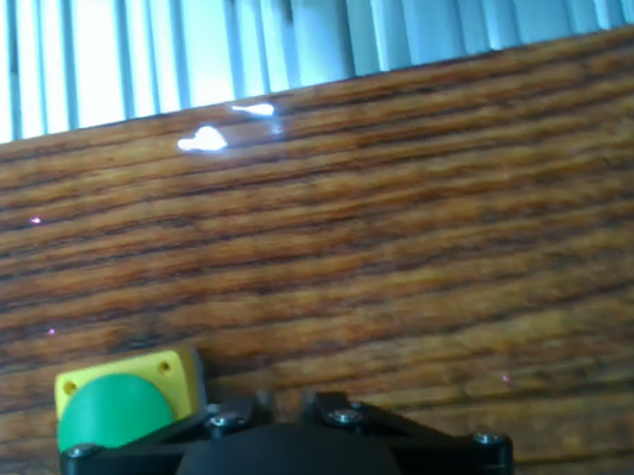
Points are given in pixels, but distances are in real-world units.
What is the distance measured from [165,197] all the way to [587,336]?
297 mm

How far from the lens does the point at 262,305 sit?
1.383 feet

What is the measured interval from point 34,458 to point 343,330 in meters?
0.22

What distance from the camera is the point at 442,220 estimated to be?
0.43 m

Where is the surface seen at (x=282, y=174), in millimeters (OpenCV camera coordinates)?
(-24, -43, 433)

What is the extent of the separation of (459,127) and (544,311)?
13.6 centimetres

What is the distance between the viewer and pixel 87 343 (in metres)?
0.42

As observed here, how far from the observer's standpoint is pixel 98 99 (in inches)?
17.30

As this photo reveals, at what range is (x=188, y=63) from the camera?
44.4 centimetres

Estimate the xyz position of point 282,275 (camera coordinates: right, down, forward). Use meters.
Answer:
(-0.024, 0.025, 0.424)

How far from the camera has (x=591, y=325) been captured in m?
0.42

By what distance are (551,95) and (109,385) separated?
34.3 centimetres

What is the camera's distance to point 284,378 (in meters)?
0.42

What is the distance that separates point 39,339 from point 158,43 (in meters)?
0.22

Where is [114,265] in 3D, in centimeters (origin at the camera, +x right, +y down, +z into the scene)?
(-13.7, 1.9, 42.3)

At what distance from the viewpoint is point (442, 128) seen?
1.440 ft

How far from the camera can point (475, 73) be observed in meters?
0.45

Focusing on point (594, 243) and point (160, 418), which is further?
point (594, 243)

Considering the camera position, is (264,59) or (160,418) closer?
(160,418)

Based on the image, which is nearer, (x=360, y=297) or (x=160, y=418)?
(x=160, y=418)

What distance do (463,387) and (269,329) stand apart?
0.435 feet
